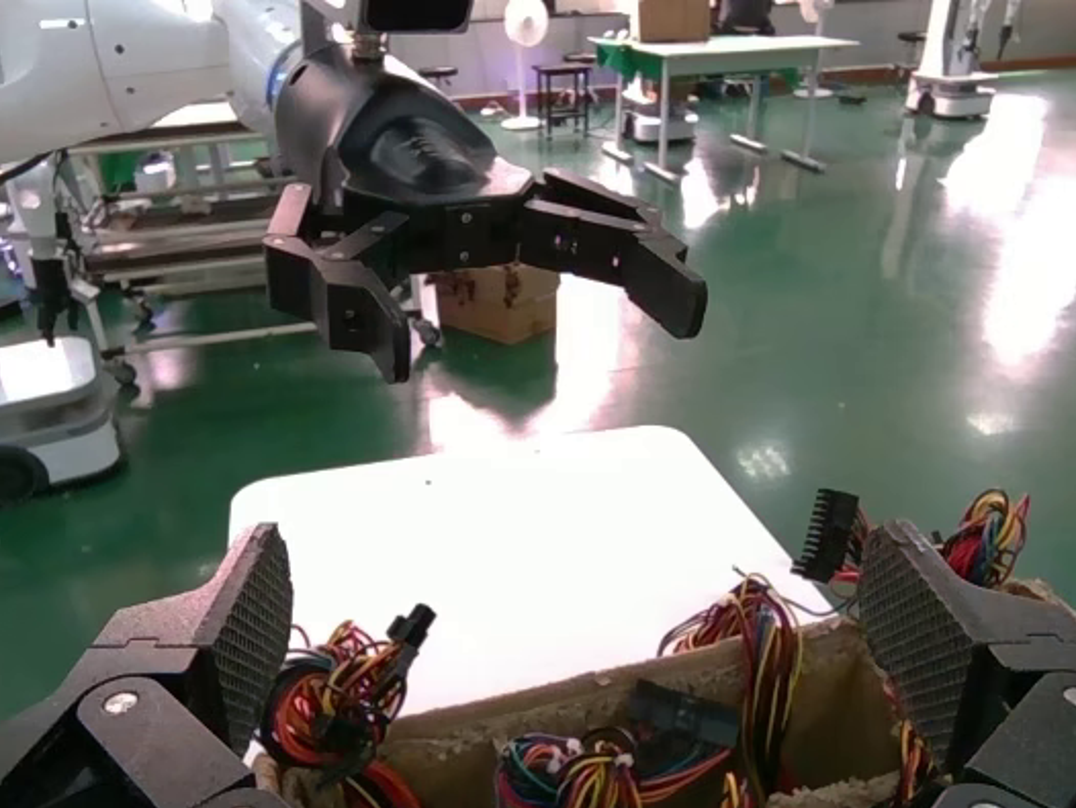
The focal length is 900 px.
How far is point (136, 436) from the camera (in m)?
2.80
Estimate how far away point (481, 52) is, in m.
6.64
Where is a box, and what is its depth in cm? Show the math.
Pixel: (498, 297)
Opposite edges: (438, 303), (555, 303)
Size in the image = 555 - 438 = 117 px
Actual size ~ 45.6 cm
Distance = focal length * actual size / size in the image = 900 * 45.6 / 117 = 350.8 cm
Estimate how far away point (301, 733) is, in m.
0.37
